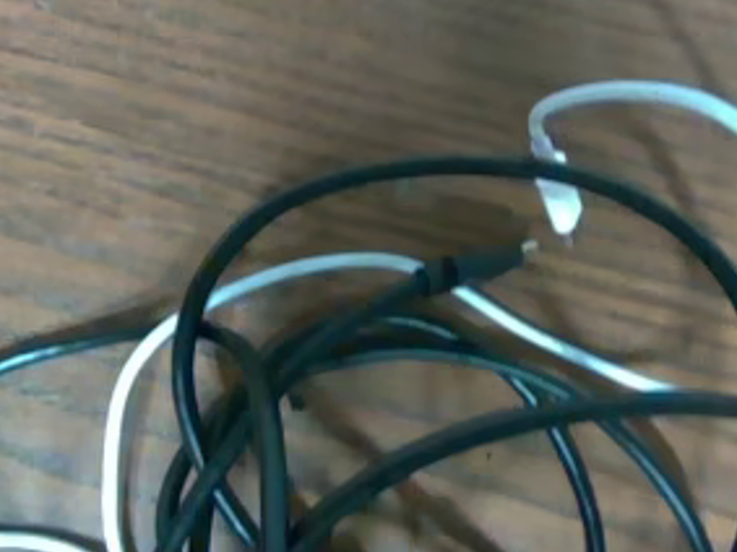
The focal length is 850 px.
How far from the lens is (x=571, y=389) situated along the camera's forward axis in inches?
8.01

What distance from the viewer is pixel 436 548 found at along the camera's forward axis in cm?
19.6

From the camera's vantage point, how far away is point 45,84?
0.642 ft

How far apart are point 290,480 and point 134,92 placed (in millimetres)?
96

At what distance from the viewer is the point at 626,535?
20.3 cm

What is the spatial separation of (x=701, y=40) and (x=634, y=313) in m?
0.072

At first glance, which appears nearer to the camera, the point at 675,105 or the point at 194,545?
the point at 194,545

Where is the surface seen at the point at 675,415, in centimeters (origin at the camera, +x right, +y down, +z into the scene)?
(7.6, 3.5, 20.8)

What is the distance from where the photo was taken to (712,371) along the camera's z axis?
210 mm

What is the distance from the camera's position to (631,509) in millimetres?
204

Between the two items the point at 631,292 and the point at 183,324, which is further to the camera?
the point at 631,292

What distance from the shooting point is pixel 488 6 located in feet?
0.694

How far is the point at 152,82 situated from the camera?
0.653 ft

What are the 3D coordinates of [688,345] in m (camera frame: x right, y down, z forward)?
(0.080, 0.017, 0.210)

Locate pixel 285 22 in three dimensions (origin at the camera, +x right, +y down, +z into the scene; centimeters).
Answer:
(-2.0, -5.9, 20.4)

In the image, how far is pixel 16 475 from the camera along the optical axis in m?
0.186

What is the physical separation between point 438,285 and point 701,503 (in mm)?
86

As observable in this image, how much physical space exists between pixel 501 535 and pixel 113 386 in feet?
0.319

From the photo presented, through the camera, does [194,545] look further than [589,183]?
No

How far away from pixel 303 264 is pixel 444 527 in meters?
0.070

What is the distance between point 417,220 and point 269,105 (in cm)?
4.4
